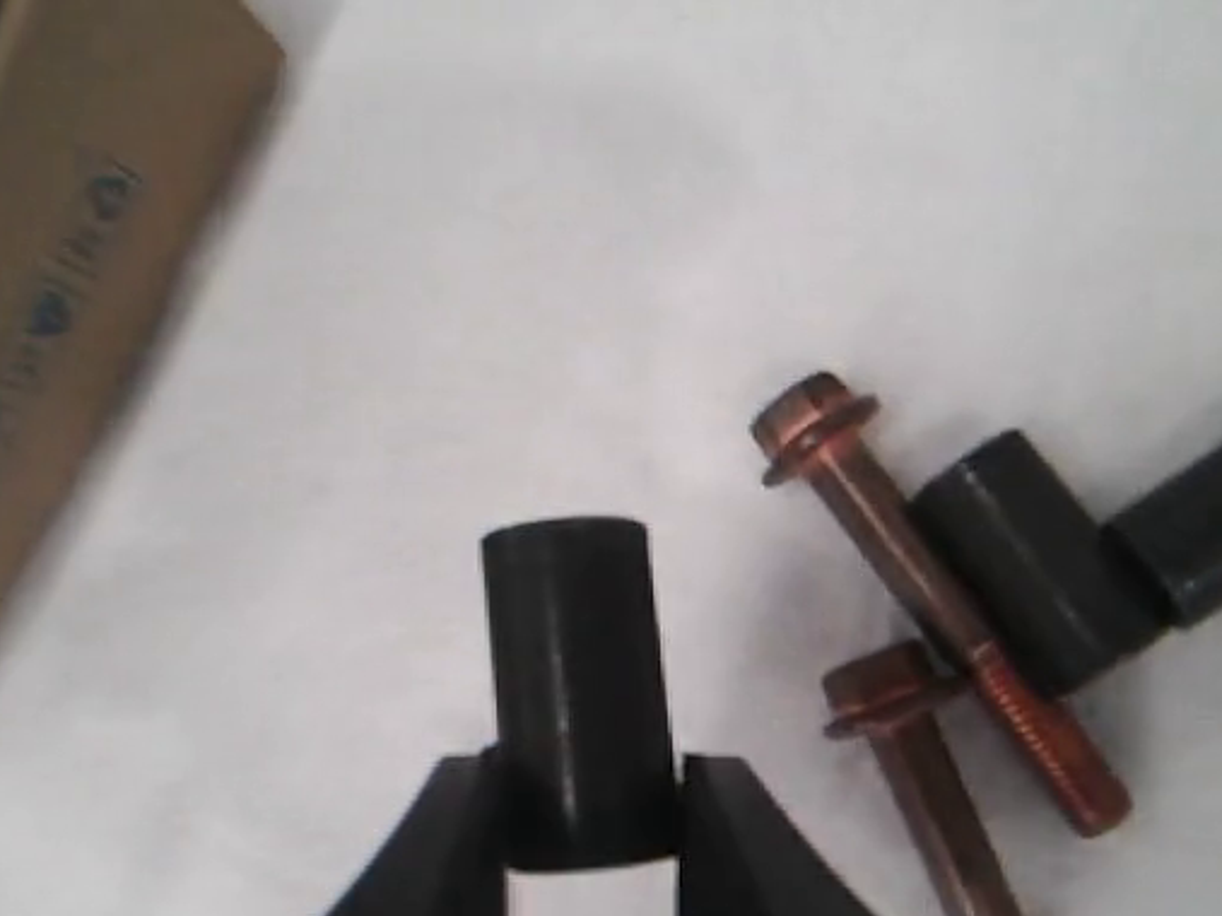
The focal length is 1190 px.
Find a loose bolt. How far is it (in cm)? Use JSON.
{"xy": [938, 832], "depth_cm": 17.0}
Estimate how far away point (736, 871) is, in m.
0.09
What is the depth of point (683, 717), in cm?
19.0
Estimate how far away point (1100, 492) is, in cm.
17.5
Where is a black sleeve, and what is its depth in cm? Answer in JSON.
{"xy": [577, 688], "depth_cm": 11.4}
